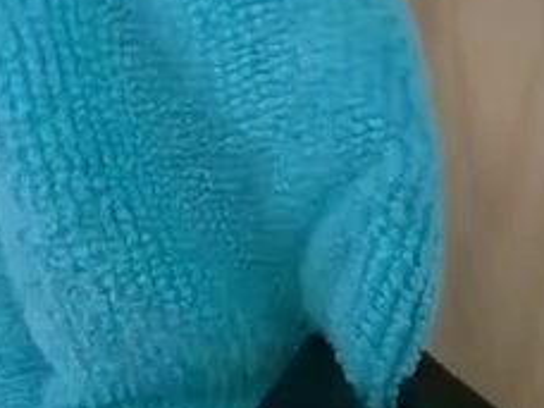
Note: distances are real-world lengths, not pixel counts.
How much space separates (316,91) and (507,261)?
0.130 feet

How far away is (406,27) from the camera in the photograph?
4.30 inches

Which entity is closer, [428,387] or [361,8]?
[428,387]

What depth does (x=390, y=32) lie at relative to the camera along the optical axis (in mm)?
108

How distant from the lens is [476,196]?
0.389ft

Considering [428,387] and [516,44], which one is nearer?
[428,387]

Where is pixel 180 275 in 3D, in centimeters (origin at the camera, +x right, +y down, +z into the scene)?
(-1.3, 1.0, 11.1)

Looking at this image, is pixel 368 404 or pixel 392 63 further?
pixel 392 63

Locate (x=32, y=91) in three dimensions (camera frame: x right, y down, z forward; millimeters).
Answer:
(-35, -16, 114)

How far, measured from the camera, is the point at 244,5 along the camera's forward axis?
111mm

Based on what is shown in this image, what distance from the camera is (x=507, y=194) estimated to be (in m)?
0.118

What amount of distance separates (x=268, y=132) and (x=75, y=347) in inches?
1.62

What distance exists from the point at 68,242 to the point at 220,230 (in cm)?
2.2

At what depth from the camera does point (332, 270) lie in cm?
10.4

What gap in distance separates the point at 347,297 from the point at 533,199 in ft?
0.120

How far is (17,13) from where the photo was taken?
0.377 ft

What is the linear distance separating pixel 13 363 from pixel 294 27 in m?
0.067

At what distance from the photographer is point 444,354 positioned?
118 mm

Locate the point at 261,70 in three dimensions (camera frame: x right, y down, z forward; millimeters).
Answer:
(-1, -19, 110)

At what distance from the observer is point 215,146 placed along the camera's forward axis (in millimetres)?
113
